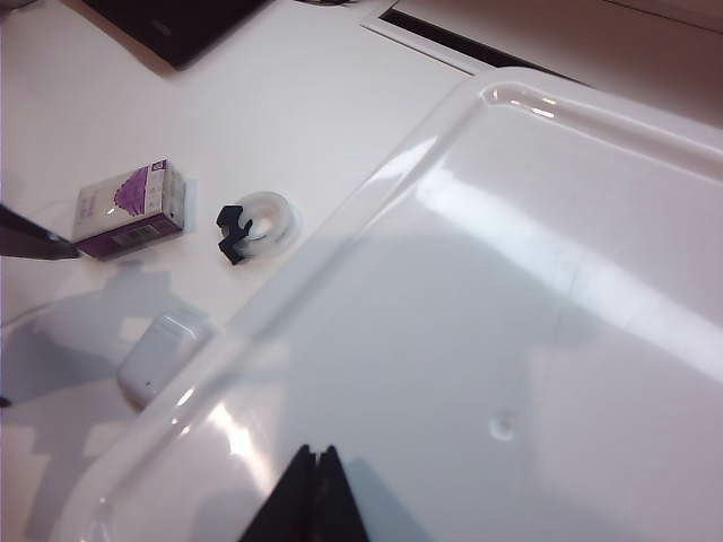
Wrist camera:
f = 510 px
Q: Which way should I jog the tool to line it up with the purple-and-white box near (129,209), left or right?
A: left
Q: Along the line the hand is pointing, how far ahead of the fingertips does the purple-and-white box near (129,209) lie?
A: 11 inches
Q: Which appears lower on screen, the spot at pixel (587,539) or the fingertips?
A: the spot at pixel (587,539)
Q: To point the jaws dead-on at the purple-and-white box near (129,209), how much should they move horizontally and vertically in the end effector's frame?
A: 7 inches to the left, 3 inches down
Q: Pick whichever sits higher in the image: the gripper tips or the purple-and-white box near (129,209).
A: the purple-and-white box near (129,209)
